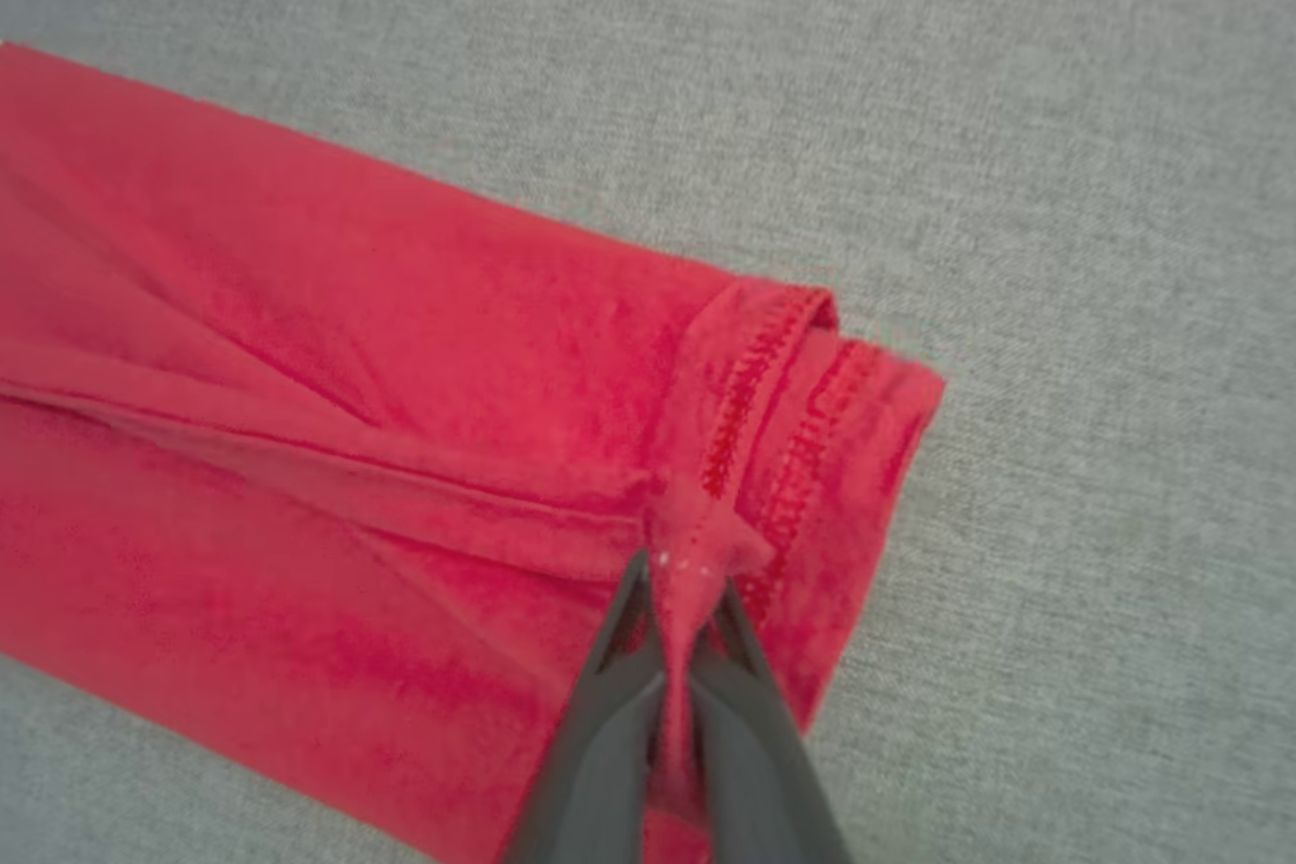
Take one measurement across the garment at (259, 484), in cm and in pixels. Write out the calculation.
Physical span ~ 12.7 cm
Edge pixels: (184, 734), (360, 154)
Apparent span = sqrt((360 - 184)**2 + (734 - 154)**2) = 606 px
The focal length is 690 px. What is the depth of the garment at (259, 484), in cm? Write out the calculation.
Distance from the camera = focal length * physical span / apparent span = 690 * 12.7 / 606 = 14.5 cm
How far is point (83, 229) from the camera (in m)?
0.150
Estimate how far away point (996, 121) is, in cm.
13.4
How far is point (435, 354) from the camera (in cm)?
13.6
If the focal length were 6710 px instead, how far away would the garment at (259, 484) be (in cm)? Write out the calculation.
Distance from the camera = focal length * physical span / apparent span = 6710 * 12.7 / 606 = 140.6 cm
